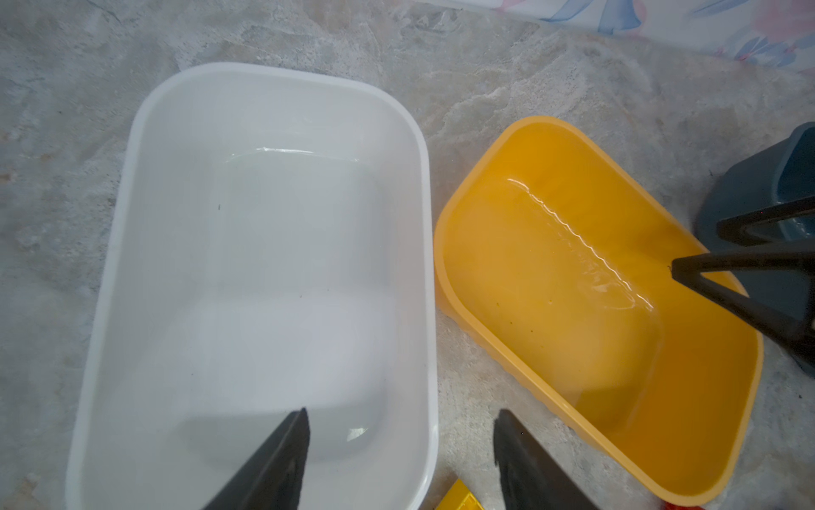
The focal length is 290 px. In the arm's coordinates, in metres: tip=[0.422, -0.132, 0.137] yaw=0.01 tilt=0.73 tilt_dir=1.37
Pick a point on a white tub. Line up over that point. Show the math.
White tub: at (264, 309)
Spot straight below the gripper: (368, 378)
Offset right in the picture ≈ -0.076 m
Offset up in the picture ≈ 0.046 m
Picture right, in the arm's axes = (cos(yaw), sin(yaw)) = (cos(0.01), sin(0.01)) = (1.000, 0.010)
Picture up, in the arm's axes = (-sin(yaw), cos(yaw)) = (-0.010, 1.000)
Move = offset right × picture right + offset up × picture up = -0.076 × (1.000, 0.010) + 0.046 × (-0.010, 1.000) = (-0.076, 0.045) m
Goal = tip + move = (0.422, -0.132) + (-0.076, 0.045) = (0.346, -0.087) m
Length of the move = √((-0.076)² + 0.045²) = 0.088 m
Lined up to begin with (within 0.02 m)? 0.088 ≥ 0.02, so no
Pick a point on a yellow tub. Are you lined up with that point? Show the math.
Yellow tub: at (556, 243)
Spot straight below the gripper: (368, 378)
Offset right in the picture ≈ 0.170 m
Offset up in the picture ≈ 0.105 m
Picture right, in the arm's axes = (cos(yaw), sin(yaw)) = (cos(0.01), sin(0.01)) = (1.000, 0.010)
Picture up, in the arm's axes = (-sin(yaw), cos(yaw)) = (-0.010, 1.000)
Move = offset right × picture right + offset up × picture up = 0.170 × (1.000, 0.010) + 0.105 × (-0.010, 1.000) = (0.169, 0.107) m
Goal = tip + move = (0.422, -0.132) + (0.169, 0.107) = (0.591, -0.025) m
Length of the move = √(0.169² + 0.107²) = 0.200 m
Lined up (within 0.02 m)? 0.200 ≥ 0.02, so no
